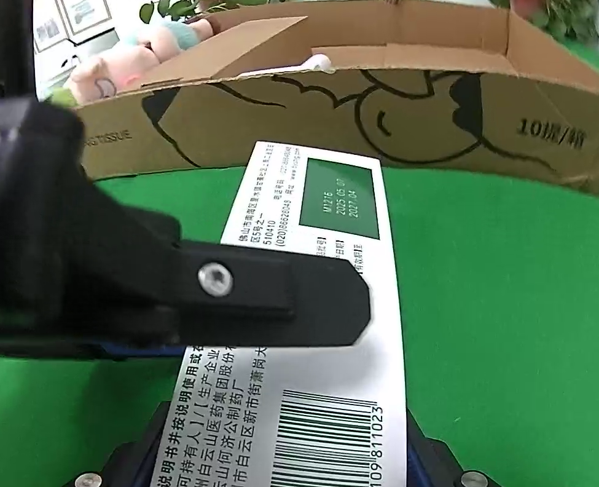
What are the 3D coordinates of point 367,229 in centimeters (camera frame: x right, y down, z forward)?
(2.5, -0.6, 13.7)

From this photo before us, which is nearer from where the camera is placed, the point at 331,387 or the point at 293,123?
the point at 331,387

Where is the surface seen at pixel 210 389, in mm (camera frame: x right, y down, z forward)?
(-22, 36, 87)

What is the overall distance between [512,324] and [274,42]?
1.025 feet

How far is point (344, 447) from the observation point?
0.080m

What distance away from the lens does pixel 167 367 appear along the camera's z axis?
0.153 m

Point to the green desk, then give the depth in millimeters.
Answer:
[556, 324], 143 millimeters

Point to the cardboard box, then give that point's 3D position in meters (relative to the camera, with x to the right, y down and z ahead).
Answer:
[403, 127], at (0.060, -0.069, 0.208)

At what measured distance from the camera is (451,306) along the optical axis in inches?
6.27

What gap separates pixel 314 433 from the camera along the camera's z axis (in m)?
0.082

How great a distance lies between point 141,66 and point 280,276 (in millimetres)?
305

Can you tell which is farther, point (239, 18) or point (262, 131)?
point (239, 18)

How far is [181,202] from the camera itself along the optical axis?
239 millimetres

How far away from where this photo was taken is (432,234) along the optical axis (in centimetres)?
19.3

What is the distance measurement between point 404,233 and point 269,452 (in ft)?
0.476

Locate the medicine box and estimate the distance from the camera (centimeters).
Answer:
[305,373], 9.3 centimeters

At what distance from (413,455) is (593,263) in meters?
0.167

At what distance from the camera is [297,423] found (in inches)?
3.27

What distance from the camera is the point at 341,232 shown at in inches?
5.26

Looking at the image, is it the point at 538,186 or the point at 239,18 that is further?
the point at 239,18
